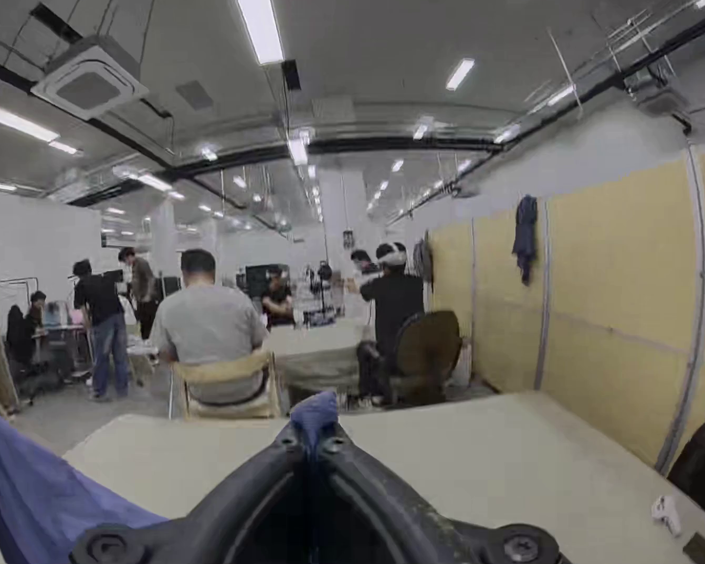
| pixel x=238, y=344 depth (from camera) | 1387 mm |
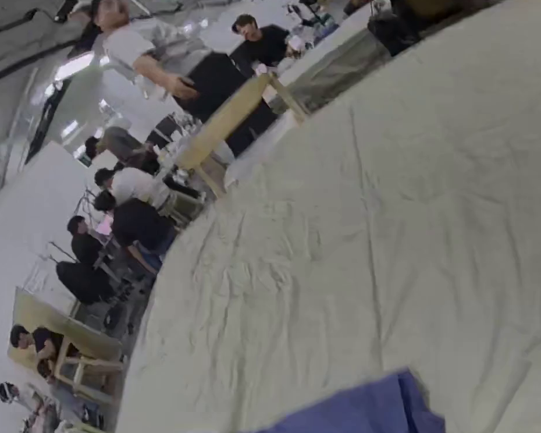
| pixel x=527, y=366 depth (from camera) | 208 mm |
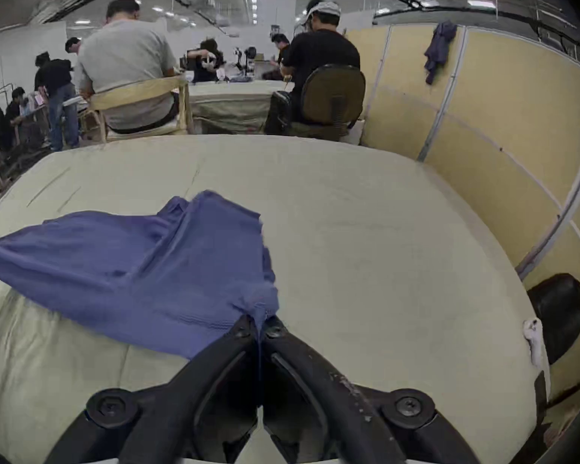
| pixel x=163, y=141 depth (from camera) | 721 mm |
